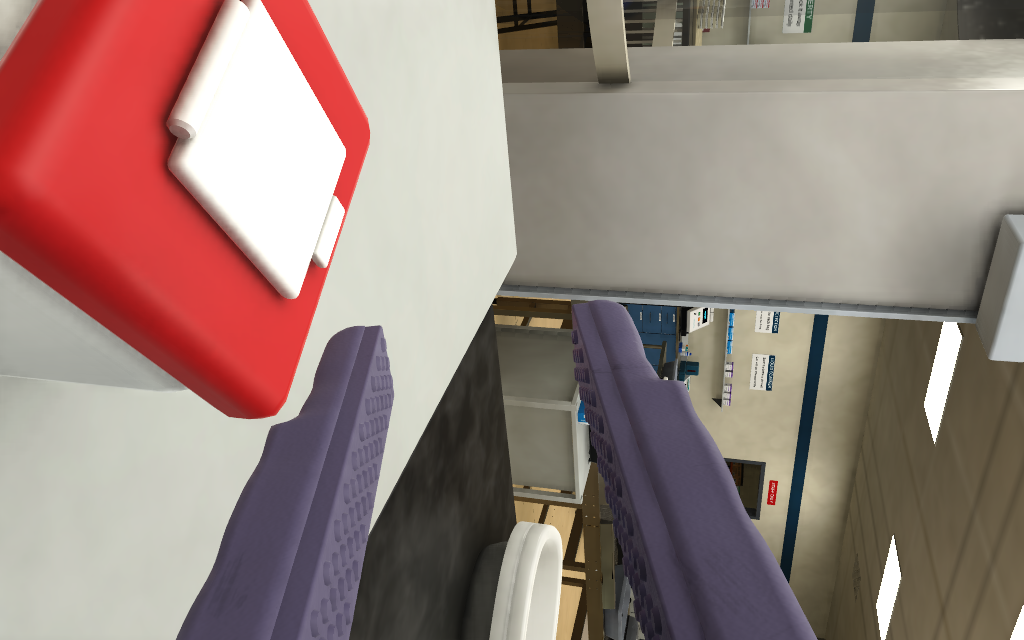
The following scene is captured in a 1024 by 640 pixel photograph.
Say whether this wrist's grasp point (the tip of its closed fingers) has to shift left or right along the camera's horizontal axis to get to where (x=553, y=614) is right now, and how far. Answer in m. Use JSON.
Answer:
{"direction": "right", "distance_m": 0.054}

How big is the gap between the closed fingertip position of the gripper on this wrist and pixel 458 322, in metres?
0.536

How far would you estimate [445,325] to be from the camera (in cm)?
67.0

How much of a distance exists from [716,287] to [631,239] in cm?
22.2

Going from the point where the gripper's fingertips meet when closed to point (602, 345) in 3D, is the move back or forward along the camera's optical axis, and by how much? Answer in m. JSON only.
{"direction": "back", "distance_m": 0.023}

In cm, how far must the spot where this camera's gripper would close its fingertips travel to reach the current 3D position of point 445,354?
51.0

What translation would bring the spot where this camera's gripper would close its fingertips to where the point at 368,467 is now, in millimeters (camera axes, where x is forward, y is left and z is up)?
(-35, 17, -18)

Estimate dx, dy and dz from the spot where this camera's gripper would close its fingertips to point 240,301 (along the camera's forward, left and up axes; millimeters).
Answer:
(24, 59, 11)

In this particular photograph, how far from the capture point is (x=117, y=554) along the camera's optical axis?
0.315 meters

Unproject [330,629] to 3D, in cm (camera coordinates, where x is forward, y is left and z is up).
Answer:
(9.8, 2.2, -3.8)

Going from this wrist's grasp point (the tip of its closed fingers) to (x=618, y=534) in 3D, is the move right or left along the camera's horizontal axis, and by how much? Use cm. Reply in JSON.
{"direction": "right", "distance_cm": 2.2}

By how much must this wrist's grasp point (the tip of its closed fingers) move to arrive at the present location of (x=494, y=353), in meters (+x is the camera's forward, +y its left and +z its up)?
(0.689, 0.012, -0.029)

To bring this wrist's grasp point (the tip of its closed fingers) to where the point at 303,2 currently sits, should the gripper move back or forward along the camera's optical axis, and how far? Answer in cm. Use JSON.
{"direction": "forward", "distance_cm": 4.3}

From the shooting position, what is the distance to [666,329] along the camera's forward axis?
33.637ft

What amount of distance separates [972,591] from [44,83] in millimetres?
7328

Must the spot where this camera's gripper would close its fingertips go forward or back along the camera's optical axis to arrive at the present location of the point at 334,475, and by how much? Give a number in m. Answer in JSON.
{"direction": "back", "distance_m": 0.053}

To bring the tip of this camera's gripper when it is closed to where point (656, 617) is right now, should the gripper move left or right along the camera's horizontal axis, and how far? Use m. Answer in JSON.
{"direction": "right", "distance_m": 0.022}

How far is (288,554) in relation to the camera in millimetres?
99

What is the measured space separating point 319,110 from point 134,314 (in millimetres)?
77

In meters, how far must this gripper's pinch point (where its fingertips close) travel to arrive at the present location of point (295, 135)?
0.079
